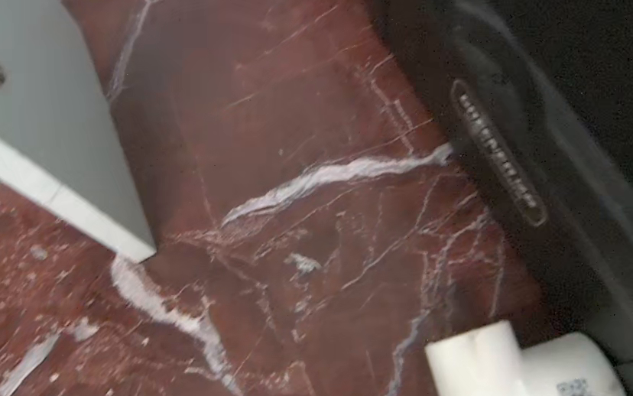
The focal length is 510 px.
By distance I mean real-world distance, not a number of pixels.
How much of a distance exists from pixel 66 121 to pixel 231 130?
0.09 metres

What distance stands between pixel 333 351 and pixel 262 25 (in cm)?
17.4

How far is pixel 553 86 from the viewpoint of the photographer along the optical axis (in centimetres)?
14.0

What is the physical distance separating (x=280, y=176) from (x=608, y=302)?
0.509ft

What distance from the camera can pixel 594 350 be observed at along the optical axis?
0.639 ft

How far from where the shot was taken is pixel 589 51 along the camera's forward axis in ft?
0.40

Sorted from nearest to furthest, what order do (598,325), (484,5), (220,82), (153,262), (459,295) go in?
(484,5) → (598,325) → (459,295) → (153,262) → (220,82)

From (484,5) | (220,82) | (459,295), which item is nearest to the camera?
(484,5)

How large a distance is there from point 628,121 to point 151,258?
213mm

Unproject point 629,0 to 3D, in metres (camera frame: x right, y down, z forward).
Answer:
(0.066, -0.039, 0.104)

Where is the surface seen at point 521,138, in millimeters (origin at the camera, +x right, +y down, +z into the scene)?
(63, -18, 156)

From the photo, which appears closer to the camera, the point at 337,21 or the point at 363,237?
the point at 363,237

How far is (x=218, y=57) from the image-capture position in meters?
0.29

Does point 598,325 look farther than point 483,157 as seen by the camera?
No

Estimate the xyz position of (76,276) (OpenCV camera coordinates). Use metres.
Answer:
(-0.119, 0.034, 0.260)

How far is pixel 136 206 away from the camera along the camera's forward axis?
0.26 m

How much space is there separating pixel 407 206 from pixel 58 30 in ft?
0.64

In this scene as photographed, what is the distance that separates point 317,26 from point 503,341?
18.5 centimetres

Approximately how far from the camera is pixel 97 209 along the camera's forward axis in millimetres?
201

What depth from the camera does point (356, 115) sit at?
27.2 cm

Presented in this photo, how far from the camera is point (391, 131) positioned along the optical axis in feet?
0.88

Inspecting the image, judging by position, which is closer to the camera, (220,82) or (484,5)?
(484,5)

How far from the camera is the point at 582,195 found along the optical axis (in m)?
0.14
